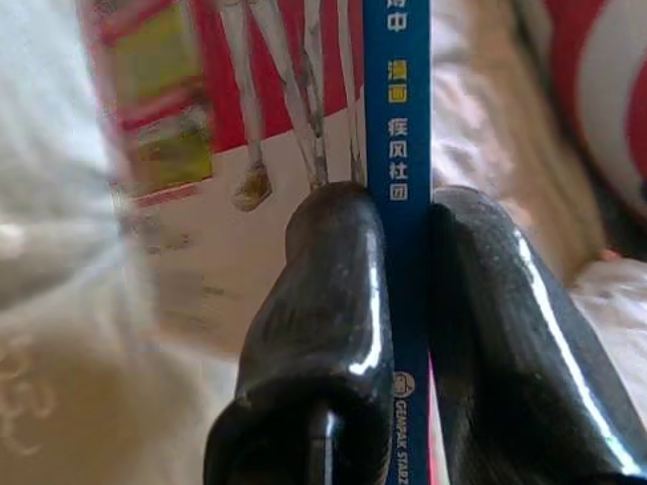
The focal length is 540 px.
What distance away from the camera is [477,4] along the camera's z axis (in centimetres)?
52.6

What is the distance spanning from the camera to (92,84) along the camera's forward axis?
0.22 m

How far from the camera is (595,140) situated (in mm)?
612

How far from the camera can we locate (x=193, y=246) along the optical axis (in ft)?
0.63

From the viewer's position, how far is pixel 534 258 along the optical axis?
0.226ft

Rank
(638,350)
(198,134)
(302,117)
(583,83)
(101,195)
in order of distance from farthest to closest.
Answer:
1. (583,83)
2. (638,350)
3. (101,195)
4. (198,134)
5. (302,117)

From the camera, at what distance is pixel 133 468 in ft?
0.66

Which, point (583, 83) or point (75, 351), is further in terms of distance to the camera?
point (583, 83)

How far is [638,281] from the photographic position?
1.651ft

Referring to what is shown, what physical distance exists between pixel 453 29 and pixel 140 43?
389 millimetres

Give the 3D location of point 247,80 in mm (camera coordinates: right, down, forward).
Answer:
(-21, -44, 144)

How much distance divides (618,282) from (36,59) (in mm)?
503

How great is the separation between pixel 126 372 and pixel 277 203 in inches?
4.05

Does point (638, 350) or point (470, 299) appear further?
point (638, 350)

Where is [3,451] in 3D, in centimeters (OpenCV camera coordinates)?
(-10.7, 6.9, 17.7)

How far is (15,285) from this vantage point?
188mm

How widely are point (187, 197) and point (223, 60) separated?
5.3 centimetres

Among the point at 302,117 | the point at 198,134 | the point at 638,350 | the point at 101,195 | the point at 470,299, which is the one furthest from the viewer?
the point at 638,350

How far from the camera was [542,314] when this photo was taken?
62 millimetres

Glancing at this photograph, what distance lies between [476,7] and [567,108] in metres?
0.18

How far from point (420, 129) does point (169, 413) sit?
17.8 centimetres

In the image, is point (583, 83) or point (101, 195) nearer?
point (101, 195)

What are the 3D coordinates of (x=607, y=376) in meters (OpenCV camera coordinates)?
(0.034, 0.016, 0.062)
